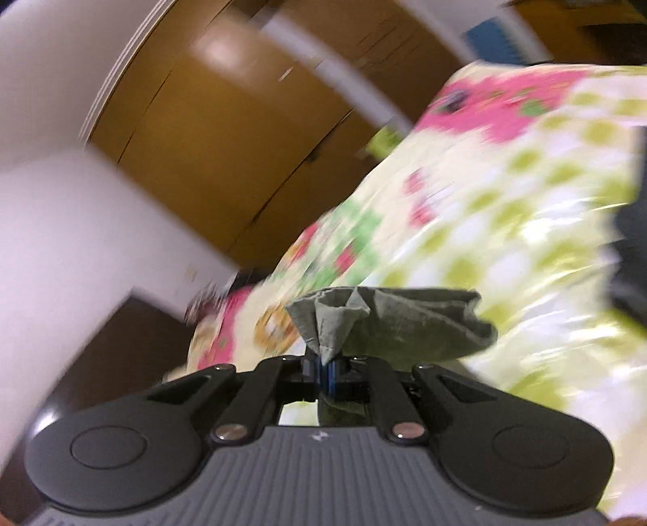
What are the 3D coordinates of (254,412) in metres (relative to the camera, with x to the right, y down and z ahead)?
(-0.014, 0.032, 0.062)

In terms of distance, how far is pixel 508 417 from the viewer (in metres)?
0.05

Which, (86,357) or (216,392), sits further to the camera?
(86,357)

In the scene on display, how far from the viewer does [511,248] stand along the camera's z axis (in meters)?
0.33

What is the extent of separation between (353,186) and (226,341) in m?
1.51

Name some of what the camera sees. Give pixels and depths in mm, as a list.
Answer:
- pants [387,319]: 129 mm

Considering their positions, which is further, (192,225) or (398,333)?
(192,225)

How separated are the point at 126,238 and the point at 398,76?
2.62 metres

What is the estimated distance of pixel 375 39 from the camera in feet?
6.79

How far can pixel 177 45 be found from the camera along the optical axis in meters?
1.72

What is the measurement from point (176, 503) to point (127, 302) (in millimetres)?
1828

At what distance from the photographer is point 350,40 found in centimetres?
209.1

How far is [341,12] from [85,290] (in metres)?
2.94

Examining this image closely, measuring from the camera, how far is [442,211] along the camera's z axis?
52.9cm

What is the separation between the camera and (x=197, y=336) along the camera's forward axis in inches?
55.97

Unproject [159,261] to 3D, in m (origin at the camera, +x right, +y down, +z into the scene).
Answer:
(-1.149, -0.064, 2.014)

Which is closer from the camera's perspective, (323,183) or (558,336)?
(558,336)

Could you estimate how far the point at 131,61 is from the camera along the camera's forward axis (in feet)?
5.78
